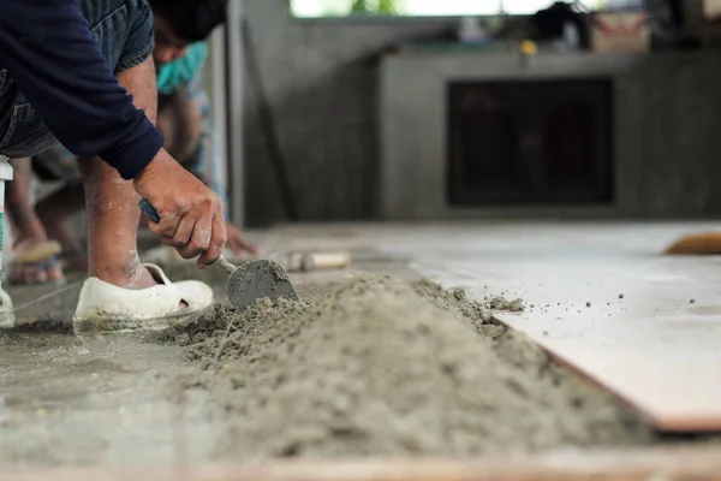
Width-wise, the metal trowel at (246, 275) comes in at 0.09m.
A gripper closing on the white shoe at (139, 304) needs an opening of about 0.12m.
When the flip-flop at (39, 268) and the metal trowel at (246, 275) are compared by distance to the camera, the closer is the metal trowel.
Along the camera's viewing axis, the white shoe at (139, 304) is 2.24m out.
